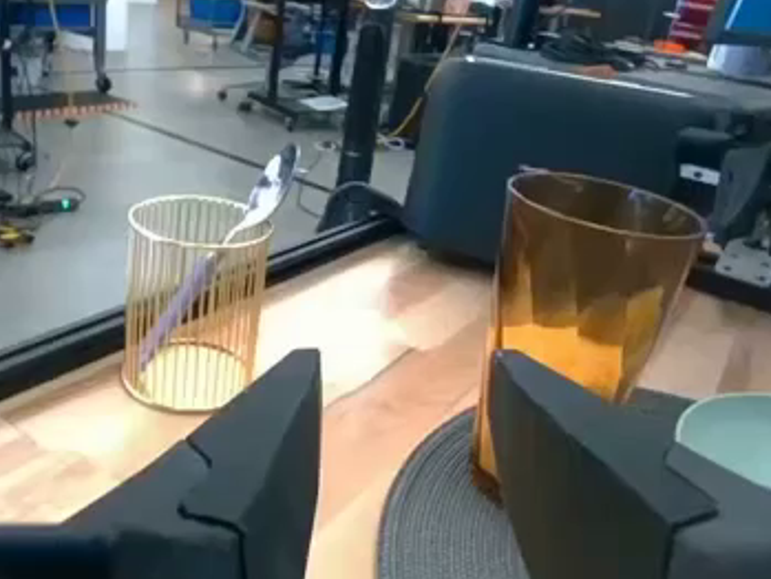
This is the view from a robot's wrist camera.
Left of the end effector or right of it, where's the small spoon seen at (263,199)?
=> left
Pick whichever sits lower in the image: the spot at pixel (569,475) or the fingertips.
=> the spot at pixel (569,475)
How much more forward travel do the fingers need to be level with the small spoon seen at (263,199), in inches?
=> 11.5 inches
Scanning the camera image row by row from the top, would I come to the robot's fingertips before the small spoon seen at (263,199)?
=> no
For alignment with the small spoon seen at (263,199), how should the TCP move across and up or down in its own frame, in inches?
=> left by 2.2 inches and down by 2.1 inches
